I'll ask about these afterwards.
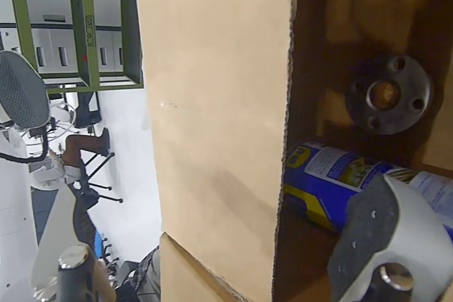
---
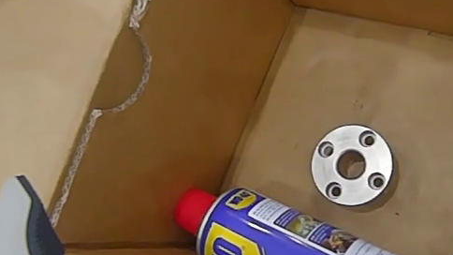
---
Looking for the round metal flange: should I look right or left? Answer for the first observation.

Right.

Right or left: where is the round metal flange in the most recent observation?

Right.

